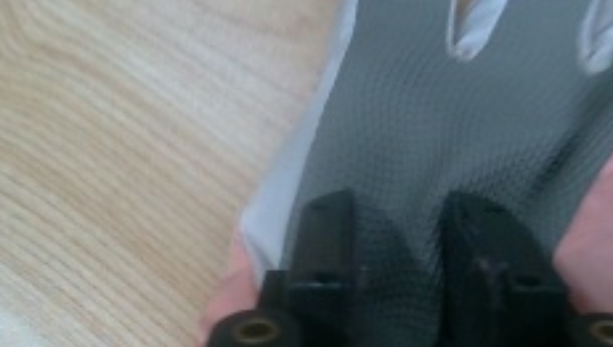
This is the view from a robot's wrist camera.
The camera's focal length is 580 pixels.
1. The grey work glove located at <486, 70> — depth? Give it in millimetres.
~114 millimetres
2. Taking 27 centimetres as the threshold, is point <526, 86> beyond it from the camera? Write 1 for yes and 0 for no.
0
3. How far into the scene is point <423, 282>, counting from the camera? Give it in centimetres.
~9.8 centimetres
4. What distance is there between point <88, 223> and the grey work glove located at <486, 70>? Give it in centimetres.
~9.2 centimetres
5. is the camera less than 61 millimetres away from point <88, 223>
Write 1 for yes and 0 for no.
0
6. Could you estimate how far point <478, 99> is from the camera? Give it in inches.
~4.4 inches
